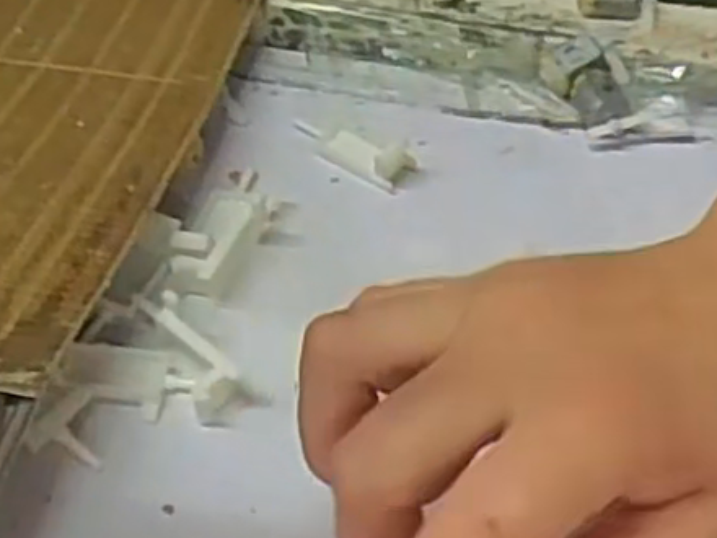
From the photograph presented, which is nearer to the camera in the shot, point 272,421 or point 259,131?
point 272,421

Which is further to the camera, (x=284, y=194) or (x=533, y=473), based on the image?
(x=284, y=194)

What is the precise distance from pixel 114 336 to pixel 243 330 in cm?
4.5

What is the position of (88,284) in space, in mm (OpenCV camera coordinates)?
(-86, 5, 348)

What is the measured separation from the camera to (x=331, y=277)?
40.4cm

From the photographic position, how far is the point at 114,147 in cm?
40.9

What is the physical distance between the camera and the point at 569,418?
0.20 metres

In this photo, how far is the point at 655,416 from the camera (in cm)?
20.3

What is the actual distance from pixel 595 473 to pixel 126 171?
246 mm

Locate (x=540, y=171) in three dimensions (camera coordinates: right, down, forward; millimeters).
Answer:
(76, -41, 443)

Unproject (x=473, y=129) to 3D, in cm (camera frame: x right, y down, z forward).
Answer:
(5.0, -6.1, 46.1)

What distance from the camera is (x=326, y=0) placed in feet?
1.65

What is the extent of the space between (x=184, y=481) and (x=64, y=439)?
4.2 cm

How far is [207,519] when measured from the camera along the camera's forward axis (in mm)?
335

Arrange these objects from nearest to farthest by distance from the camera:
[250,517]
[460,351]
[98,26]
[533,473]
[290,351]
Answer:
1. [533,473]
2. [460,351]
3. [250,517]
4. [290,351]
5. [98,26]

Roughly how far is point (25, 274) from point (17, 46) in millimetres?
153

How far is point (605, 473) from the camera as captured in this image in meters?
0.20

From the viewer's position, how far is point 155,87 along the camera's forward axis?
44.4 centimetres

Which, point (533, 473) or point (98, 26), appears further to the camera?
point (98, 26)

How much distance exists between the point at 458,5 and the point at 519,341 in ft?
1.02

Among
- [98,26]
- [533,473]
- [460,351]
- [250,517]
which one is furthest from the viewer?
[98,26]

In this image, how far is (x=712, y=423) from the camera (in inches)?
8.22

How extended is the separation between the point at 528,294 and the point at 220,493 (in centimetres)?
14.9
